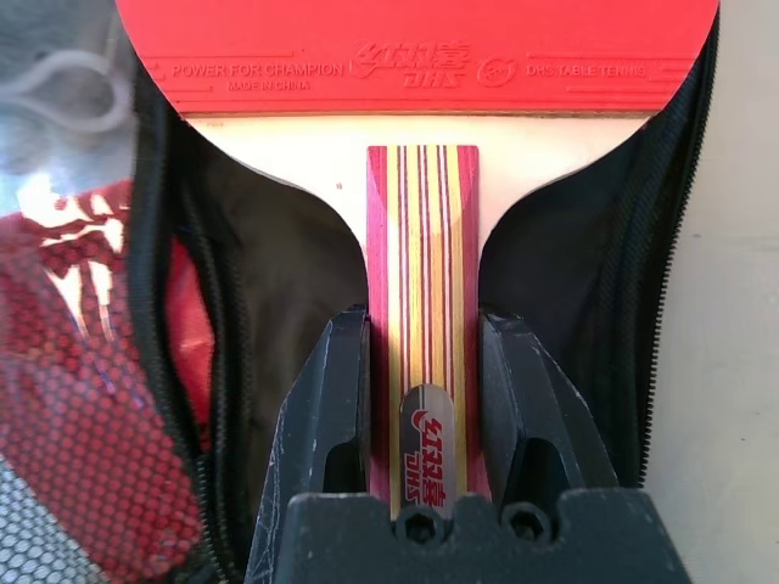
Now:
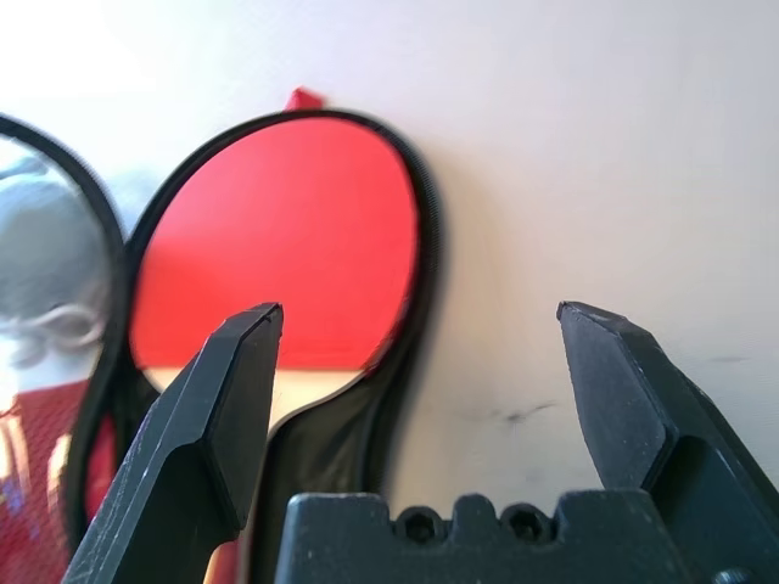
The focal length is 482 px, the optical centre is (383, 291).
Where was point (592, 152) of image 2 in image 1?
out of view
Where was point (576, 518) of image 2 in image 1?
on the gripper
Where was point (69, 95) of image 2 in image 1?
out of view
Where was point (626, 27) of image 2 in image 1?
out of view
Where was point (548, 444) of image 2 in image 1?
out of view
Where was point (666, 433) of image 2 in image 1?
on the gripper
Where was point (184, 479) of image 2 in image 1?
on the gripper
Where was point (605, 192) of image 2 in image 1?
out of view
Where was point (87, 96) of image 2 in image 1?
out of view
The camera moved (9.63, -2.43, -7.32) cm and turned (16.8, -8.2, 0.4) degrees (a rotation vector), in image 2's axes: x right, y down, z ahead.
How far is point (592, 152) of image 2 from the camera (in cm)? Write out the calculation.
Match in image 1: out of view, so can't triangulate
Depth ≈ 23.6 cm
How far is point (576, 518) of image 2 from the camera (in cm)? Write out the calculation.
Match in image 1: it moves with the camera, so can't triangulate
Depth ≈ 6.0 cm
